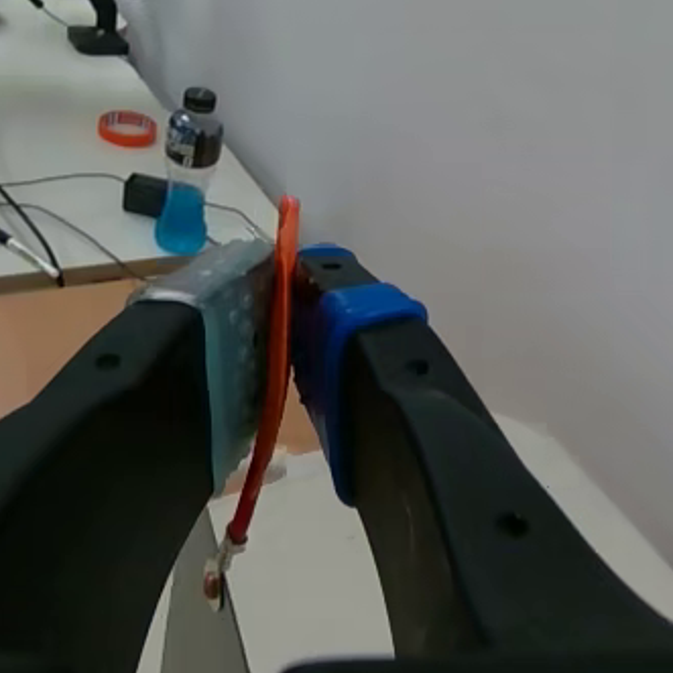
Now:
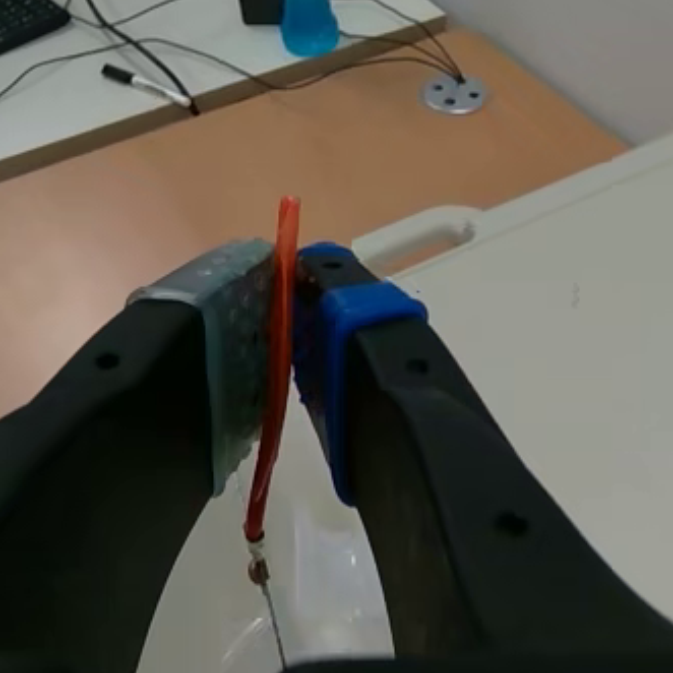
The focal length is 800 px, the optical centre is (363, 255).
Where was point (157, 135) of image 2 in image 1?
[20, 298]
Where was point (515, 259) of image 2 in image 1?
[313, 500]
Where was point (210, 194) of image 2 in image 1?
[59, 366]
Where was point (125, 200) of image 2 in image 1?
out of view
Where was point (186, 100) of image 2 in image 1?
[54, 271]
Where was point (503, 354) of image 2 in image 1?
[289, 580]
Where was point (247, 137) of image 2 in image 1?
[104, 317]
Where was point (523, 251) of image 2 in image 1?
[320, 494]
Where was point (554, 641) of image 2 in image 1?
on the gripper
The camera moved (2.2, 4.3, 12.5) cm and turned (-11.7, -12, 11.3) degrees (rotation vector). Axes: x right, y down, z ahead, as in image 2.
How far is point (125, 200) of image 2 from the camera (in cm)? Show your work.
Same point in image 1: out of view, so can't triangulate
Depth ≈ 78.6 cm
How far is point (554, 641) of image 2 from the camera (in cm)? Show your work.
Same point in image 1: it moves with the camera, so can't triangulate
Depth ≈ 5.4 cm
